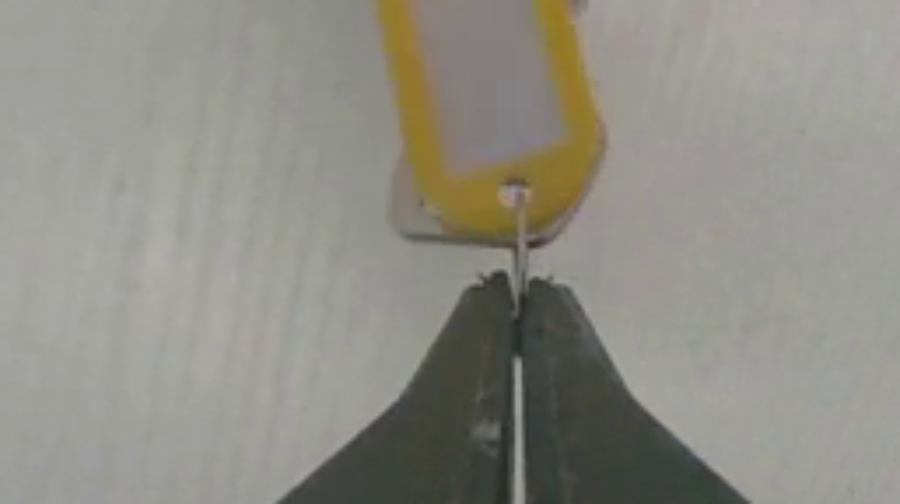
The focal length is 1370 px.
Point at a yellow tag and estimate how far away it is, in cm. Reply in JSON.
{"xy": [474, 15], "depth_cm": 15.6}
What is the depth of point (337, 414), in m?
0.237
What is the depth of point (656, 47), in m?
0.224
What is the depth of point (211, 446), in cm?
23.6
